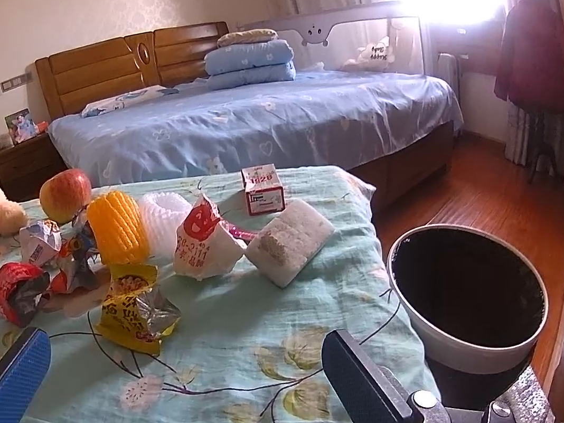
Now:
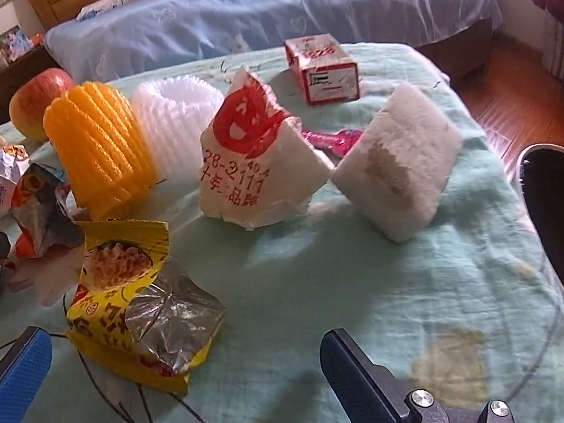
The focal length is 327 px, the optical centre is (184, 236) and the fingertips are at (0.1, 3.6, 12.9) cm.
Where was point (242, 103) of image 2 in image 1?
[199, 213]
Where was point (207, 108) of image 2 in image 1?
[182, 214]
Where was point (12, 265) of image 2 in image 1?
[48, 296]
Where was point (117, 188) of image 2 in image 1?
[128, 253]
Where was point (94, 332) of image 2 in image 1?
[117, 312]
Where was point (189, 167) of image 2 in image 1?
[169, 248]
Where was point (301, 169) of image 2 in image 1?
[226, 248]
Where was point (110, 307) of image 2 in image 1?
[126, 303]
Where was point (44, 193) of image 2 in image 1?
[77, 254]
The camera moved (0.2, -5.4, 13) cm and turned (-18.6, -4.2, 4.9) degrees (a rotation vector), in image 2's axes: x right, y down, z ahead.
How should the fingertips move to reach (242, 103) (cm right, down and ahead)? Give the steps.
Same point in image 1: (199, 213)
Lens distortion: too large to triangulate
Depth ≈ 13.5 cm
Right of the camera ≈ 2.6 cm
Down from the camera ≈ -5.9 cm
From the fingertips = (right, down, depth) - fingertips = (2.6, -5.9, 13.5) - (0.1, 3.6, 12.9) = (2.5, -9.5, 0.6) cm
Between the fingers? no
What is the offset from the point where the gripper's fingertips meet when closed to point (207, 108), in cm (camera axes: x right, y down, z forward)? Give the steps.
Same point in image 1: (182, 214)
Lens distortion: small
With the camera's turn undone = (182, 214) rotated by (18.6, 4.2, -4.9) degrees = (200, 100)
Parallax in y = 100 - 108 = -8 px, too small to triangulate
Depth ≈ 17.3 cm
Right of the camera ≈ 1.3 cm
Down from the camera ≈ -7.2 cm
From the fingertips = (right, down, depth) - fingertips = (1.3, -7.2, 17.3) - (0.1, 3.6, 12.9) = (1.2, -10.8, 4.4) cm
Between the fingers? no
